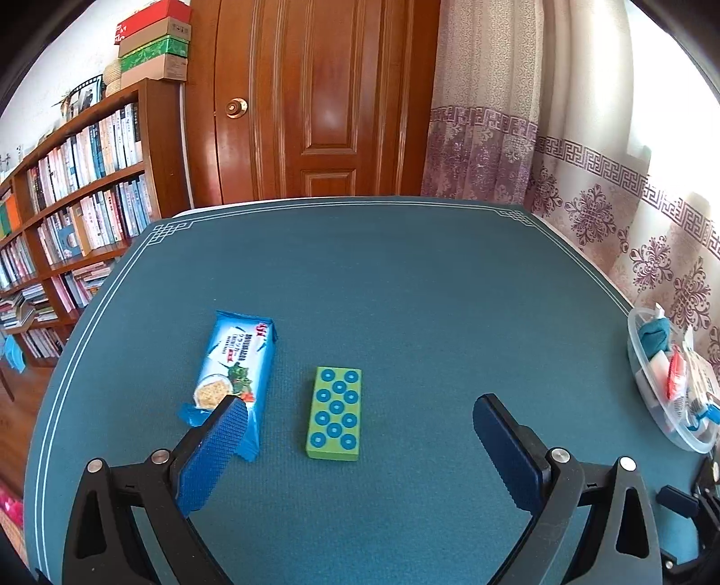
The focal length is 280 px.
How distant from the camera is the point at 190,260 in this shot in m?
0.295

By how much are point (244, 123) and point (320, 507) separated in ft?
3.196

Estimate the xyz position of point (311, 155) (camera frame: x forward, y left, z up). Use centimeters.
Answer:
(79.9, 16.9, 53.7)

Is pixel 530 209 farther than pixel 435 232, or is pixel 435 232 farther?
pixel 530 209

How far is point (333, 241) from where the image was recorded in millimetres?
332

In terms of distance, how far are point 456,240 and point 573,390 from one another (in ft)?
0.828

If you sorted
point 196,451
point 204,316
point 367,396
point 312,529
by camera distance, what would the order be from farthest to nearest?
point 204,316
point 367,396
point 312,529
point 196,451

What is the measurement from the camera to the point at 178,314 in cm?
22.6

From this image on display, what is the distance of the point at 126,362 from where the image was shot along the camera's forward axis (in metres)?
0.179

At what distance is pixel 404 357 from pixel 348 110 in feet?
2.860

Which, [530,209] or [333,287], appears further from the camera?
[530,209]

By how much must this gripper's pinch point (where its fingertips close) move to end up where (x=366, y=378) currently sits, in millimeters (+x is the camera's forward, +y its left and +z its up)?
(64, -3, -10)

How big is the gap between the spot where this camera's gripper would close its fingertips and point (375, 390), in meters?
0.060

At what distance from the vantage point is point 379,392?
0.611ft

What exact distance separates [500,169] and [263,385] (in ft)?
2.055

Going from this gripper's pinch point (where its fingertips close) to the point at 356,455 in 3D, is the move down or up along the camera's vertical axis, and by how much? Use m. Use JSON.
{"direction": "down", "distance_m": 0.042}

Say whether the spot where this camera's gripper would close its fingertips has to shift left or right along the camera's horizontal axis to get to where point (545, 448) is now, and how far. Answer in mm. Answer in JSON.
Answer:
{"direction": "right", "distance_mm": 58}

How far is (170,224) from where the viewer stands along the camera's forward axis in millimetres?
371

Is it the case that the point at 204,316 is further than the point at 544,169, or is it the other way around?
the point at 544,169

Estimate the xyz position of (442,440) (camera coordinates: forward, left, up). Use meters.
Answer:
(0.161, -0.051, -0.080)

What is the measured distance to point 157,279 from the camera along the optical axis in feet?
0.868

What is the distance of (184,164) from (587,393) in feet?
3.741

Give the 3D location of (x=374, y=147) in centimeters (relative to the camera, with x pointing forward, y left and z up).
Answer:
(82.1, -4.1, 57.7)

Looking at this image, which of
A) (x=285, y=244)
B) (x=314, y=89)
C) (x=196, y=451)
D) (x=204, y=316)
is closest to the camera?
(x=196, y=451)

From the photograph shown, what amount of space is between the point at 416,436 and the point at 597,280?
41.4 cm

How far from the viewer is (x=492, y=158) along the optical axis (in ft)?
1.617

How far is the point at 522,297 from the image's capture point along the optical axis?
0.278 m
